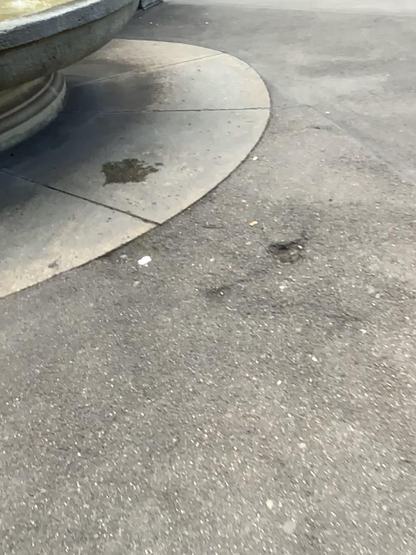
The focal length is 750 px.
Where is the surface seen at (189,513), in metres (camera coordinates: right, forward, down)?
(-0.04, 1.92, 0.59)

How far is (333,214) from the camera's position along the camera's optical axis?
3224mm

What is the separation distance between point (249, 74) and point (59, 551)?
144 inches

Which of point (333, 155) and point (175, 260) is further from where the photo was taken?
point (333, 155)

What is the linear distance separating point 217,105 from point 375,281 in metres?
2.09

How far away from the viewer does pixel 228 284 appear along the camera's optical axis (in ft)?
9.22

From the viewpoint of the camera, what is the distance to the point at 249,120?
4.26 metres

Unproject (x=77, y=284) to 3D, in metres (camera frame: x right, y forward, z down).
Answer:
(-0.50, 2.88, 0.03)

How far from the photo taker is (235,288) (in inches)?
110

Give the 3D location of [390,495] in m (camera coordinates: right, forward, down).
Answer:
(0.46, 1.91, 0.54)

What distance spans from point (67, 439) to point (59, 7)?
229 cm

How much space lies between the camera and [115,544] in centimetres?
186

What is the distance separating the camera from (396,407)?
2170 millimetres

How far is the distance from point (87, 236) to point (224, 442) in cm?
137

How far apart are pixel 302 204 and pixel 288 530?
1766 millimetres

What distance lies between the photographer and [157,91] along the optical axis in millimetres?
4715

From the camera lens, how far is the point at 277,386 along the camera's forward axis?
230cm

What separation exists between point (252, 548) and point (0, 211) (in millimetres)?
2164

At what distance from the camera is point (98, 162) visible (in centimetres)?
385
